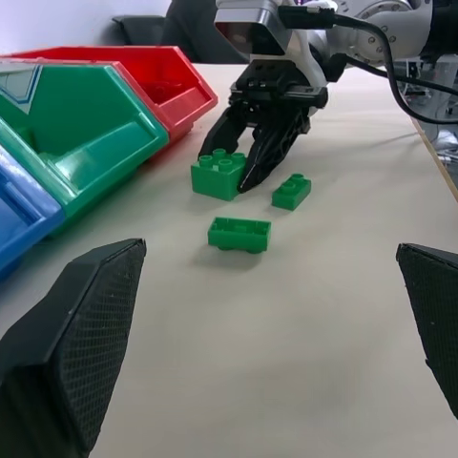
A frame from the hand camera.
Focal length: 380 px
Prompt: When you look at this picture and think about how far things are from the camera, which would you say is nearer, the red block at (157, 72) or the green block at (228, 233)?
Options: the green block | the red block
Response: the green block

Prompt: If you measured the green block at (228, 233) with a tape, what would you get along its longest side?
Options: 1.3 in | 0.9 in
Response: 1.3 in

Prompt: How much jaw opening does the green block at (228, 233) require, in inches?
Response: 0.7 in.

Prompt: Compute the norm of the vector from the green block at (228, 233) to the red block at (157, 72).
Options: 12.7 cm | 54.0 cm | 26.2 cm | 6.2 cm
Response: 26.2 cm

